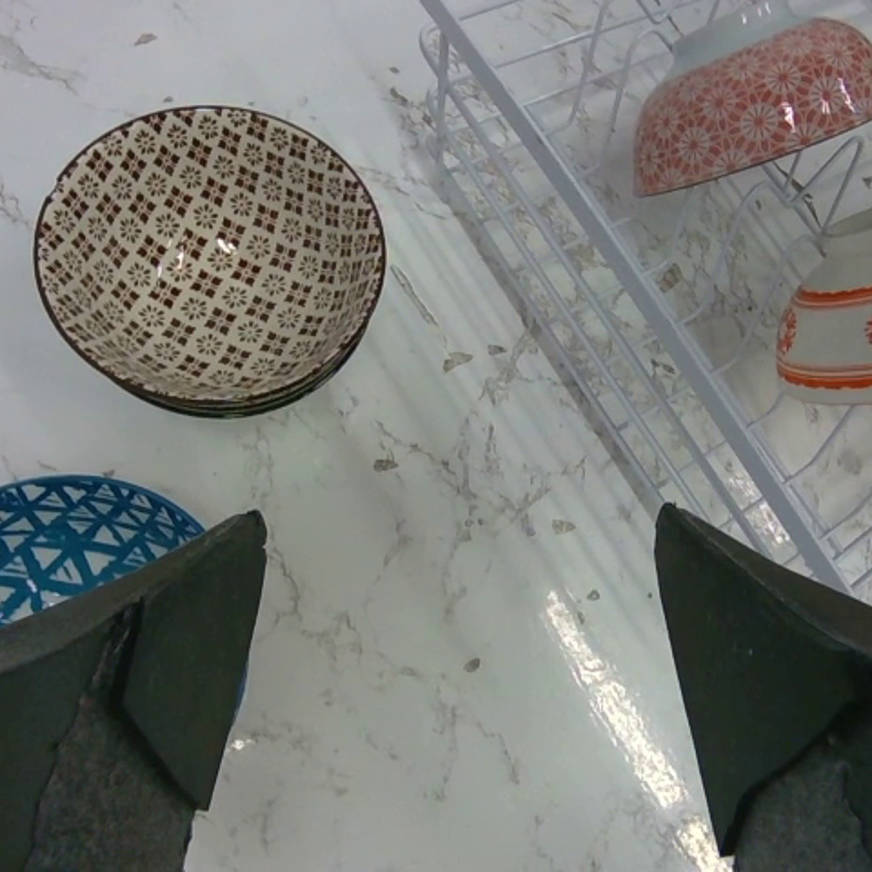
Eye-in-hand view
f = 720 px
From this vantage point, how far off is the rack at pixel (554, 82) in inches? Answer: I'd estimate 15.9 in.
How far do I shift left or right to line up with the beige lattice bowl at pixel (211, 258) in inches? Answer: It's 4.1 in to the left.
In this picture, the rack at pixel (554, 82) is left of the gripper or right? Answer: Right, as far as I can tell.
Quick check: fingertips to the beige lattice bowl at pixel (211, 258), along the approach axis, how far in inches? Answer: About 6.5 in.
